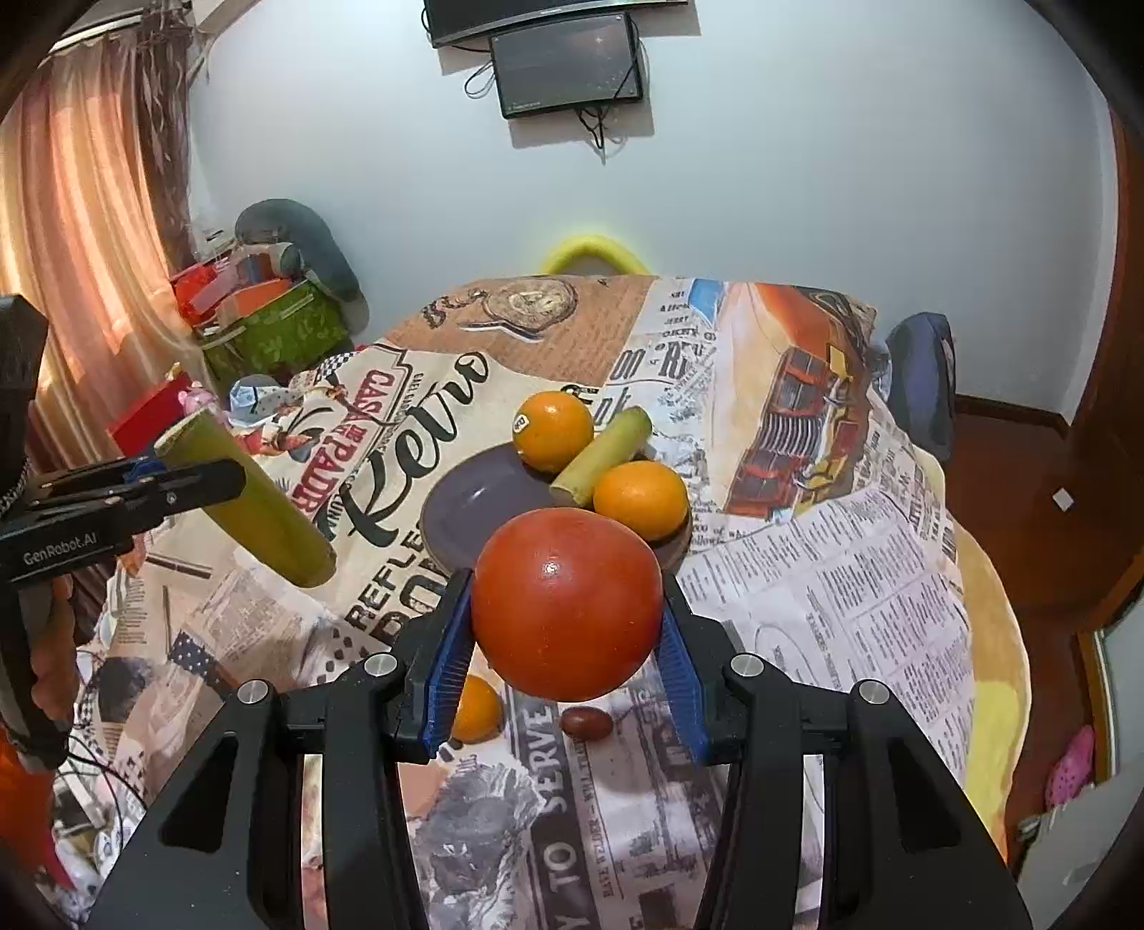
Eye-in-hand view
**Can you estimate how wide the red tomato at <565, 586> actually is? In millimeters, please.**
45 millimeters.

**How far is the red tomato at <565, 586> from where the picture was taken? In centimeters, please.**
9.2 centimeters.

